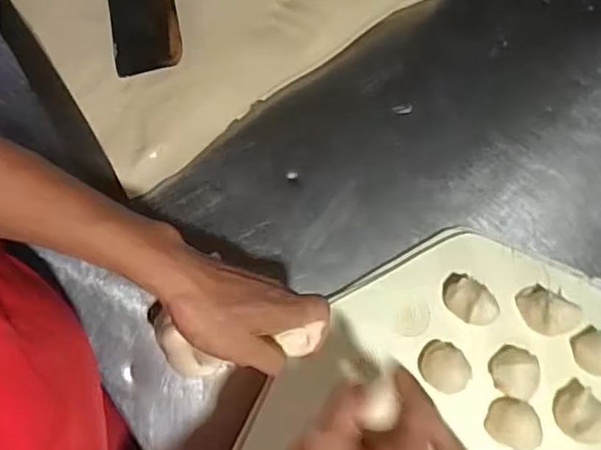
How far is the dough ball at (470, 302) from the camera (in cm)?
59.0
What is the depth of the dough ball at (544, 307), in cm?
58.3
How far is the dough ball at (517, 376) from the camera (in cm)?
57.7
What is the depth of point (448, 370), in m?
0.559
